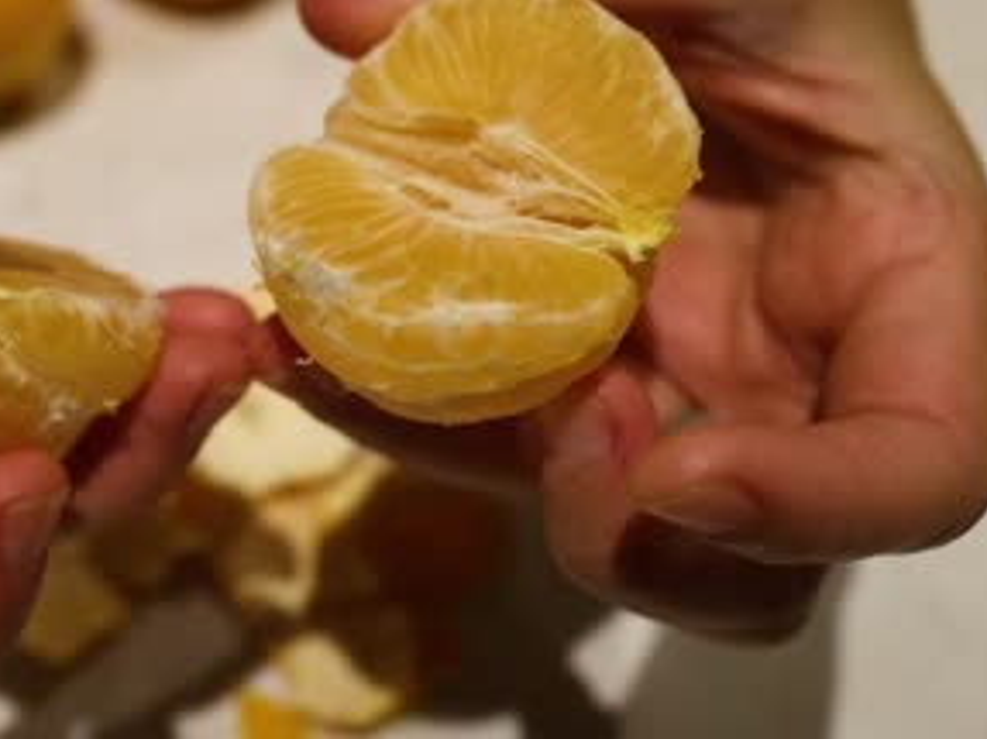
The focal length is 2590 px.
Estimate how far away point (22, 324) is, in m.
0.340
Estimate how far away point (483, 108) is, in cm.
34.8
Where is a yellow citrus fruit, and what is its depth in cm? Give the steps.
Position in the image: (479, 204)
Endpoints: (328, 369), (634, 32)
Size in pixels = sqrt((634 - 328)^2 + (369 - 32)^2) = 455 px
Physical size ≈ 6.0 cm
Distance from the camera = focal length * physical size / size in pixels = 2590 * 6.0 / 455 = 34.2 cm
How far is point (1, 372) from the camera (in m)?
0.337
